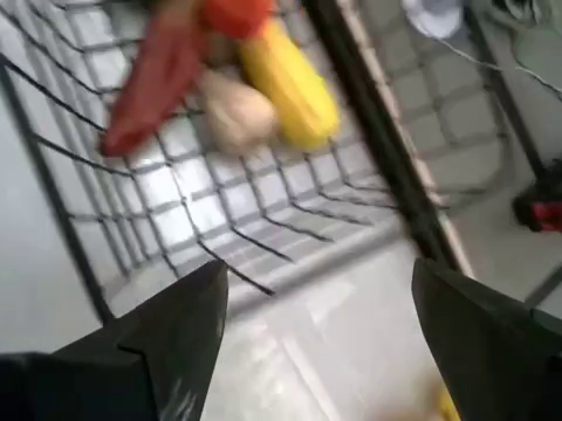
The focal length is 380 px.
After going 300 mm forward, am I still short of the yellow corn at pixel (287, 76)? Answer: No.
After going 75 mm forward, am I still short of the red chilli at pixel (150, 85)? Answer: Yes.
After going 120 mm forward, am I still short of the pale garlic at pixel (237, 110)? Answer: Yes.
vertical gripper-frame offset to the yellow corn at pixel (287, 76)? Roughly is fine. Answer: The yellow corn at pixel (287, 76) is 52 mm up.
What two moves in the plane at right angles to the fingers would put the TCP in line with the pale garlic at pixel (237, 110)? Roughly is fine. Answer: Adjust 42 mm left and 30 mm up.
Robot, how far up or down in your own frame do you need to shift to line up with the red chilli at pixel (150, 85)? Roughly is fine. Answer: Estimate: 47 mm up.
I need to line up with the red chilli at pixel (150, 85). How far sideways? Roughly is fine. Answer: Roughly 95 mm left.
